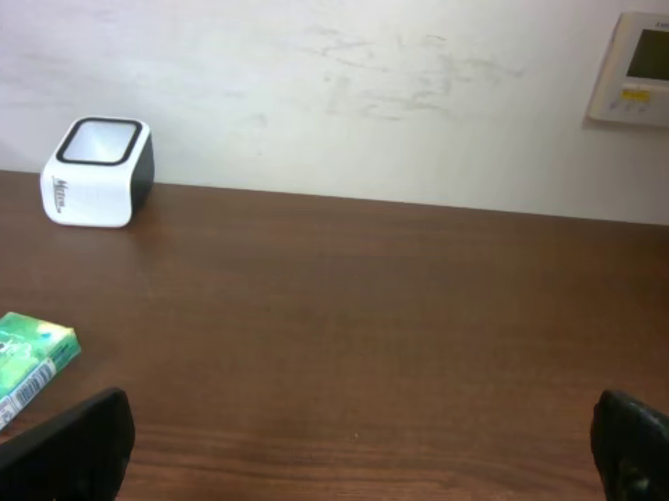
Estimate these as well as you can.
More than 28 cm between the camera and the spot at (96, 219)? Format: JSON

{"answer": true}

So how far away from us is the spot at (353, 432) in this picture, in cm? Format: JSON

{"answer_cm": 29.4}

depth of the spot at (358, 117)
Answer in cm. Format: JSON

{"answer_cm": 59.4}

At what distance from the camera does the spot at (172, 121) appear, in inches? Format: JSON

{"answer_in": 23.5}

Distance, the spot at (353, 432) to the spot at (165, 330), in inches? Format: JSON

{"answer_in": 6.8}

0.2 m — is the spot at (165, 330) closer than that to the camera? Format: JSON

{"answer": false}

